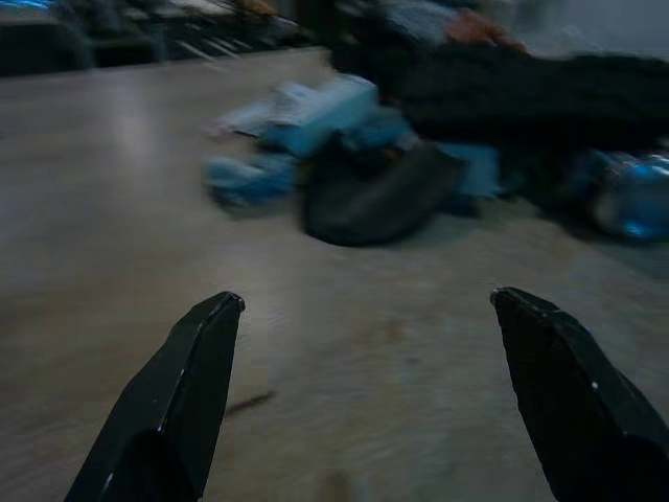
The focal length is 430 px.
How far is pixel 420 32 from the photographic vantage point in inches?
17.64

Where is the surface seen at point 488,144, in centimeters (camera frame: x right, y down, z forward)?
(10.6, -7.5, 30.3)

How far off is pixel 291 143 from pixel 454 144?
11.8cm

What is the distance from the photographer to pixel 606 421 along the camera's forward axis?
0.218 ft

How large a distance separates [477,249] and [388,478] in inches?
6.22

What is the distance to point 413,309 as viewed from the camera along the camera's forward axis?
0.729 feet

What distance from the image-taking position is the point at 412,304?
8.84 inches

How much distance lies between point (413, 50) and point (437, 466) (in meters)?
0.385

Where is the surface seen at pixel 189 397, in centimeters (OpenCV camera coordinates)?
(-2.5, 2.5, 7.2)

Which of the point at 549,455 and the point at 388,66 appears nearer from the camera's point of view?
the point at 549,455

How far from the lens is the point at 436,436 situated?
16.5 centimetres

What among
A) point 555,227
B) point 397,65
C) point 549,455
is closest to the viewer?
point 549,455

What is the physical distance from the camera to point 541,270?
25.6cm

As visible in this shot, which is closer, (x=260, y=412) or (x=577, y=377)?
(x=577, y=377)

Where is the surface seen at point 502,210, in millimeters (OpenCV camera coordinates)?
(115, -28, 302)

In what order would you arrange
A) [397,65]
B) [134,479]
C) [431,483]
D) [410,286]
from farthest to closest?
[397,65] > [410,286] > [431,483] > [134,479]

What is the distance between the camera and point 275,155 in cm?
32.2

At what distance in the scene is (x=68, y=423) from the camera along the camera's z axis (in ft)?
0.536

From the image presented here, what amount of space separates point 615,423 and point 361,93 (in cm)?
34.9

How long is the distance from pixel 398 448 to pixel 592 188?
0.227 metres

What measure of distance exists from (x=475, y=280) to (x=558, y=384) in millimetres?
169

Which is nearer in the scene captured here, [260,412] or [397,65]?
[260,412]

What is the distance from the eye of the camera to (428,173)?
0.289 metres
